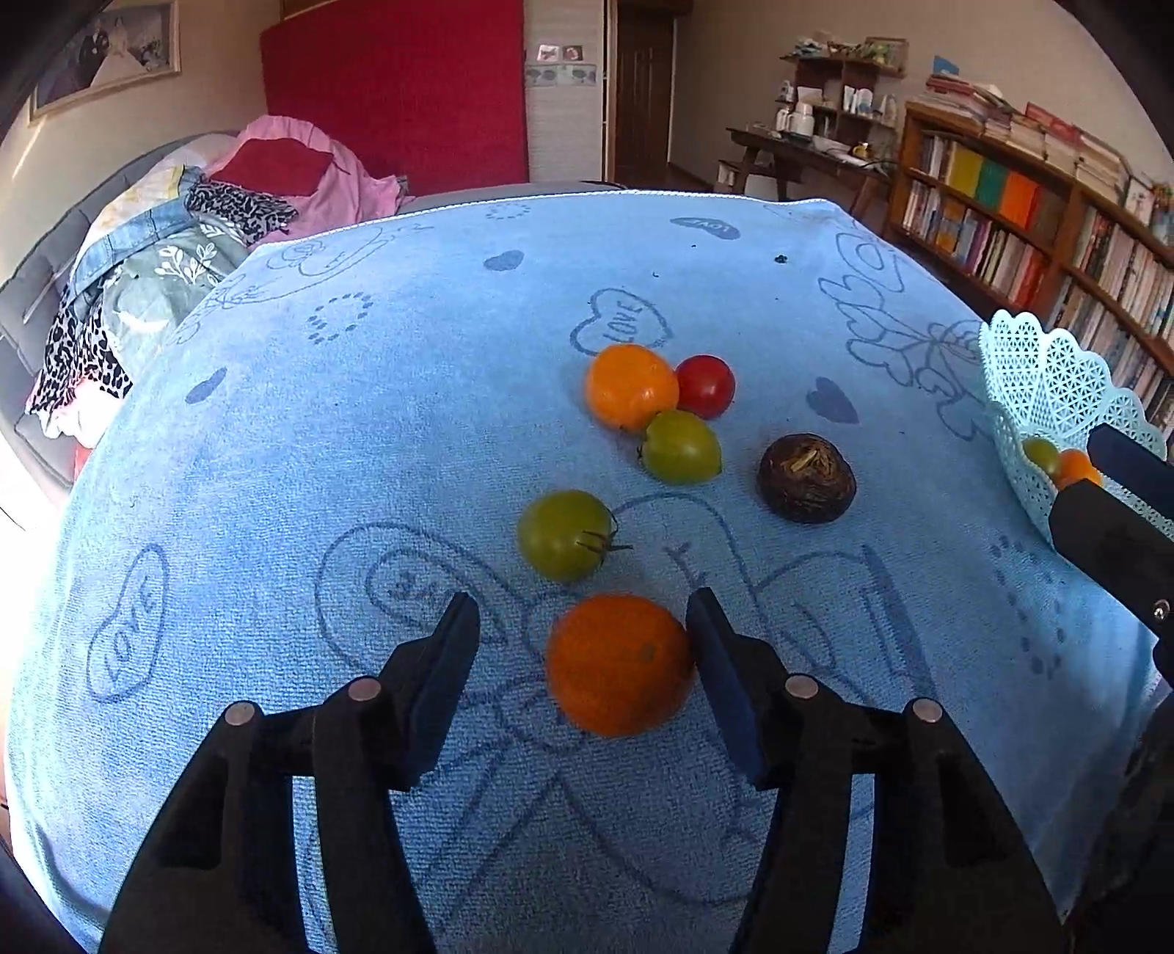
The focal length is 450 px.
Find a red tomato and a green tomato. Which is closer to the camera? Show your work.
Red tomato: pixel (705, 386), depth ≈ 18.6 cm
Green tomato: pixel (566, 534), depth ≈ 13.3 cm
Compare the depths: 13.3 < 18.6
Closer to the camera: green tomato
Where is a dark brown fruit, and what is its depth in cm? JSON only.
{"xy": [806, 478], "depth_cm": 15.1}
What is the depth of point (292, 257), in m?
0.356
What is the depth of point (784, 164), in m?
2.055
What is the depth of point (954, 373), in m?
0.236
